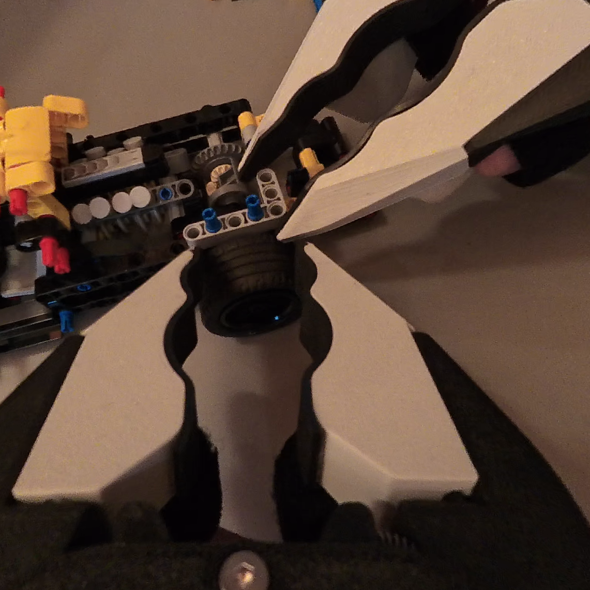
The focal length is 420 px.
the spot at 561,259 depth: 7.5 inches
the spot at 88,389 distance from viewpoint: 3.0 inches
farther one between the spot at 477,546 and the spot at 18,235: the spot at 18,235
range to the spot at 515,505: 2.6 inches
the spot at 18,235 ↔ the spot at 88,389 distance: 3.5 inches
sensor-to-spot at 443,356 distance: 3.6 inches
the spot at 170,511 camera distance: 6.0 inches
